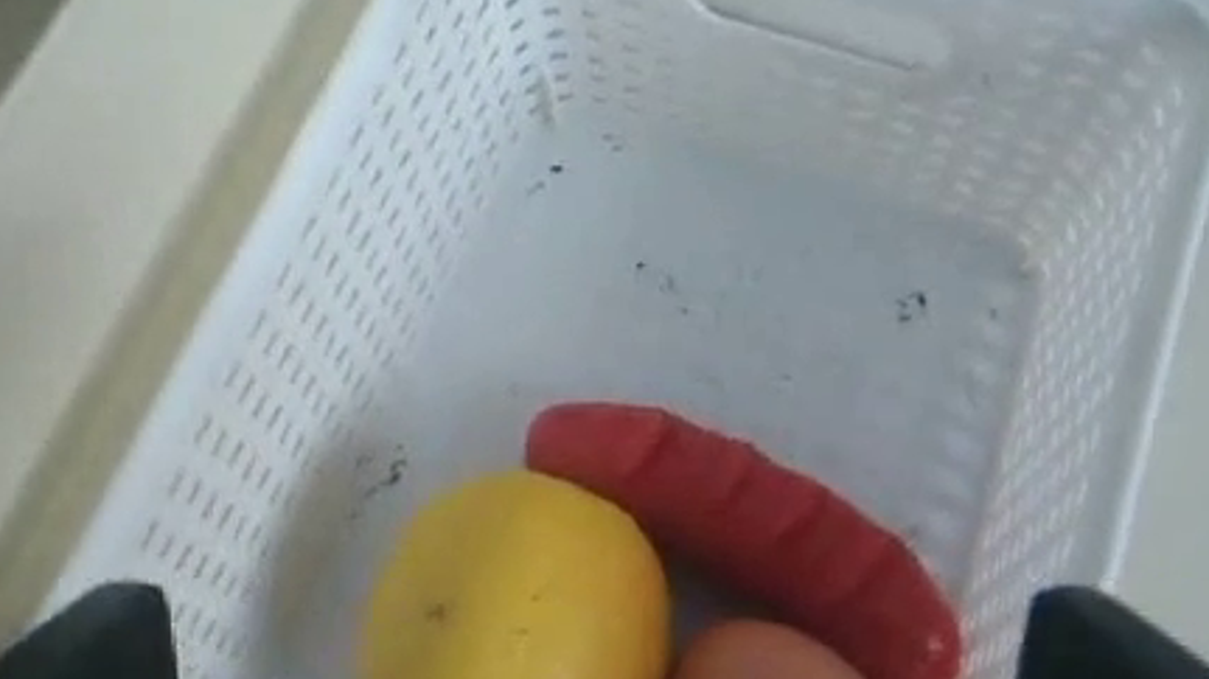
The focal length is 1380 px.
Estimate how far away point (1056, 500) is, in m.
0.233
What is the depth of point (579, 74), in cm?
32.3
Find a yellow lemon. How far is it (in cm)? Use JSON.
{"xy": [514, 655], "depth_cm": 23.2}
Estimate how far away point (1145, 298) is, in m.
0.223
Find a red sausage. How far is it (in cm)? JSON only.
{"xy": [775, 534], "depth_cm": 26.5}
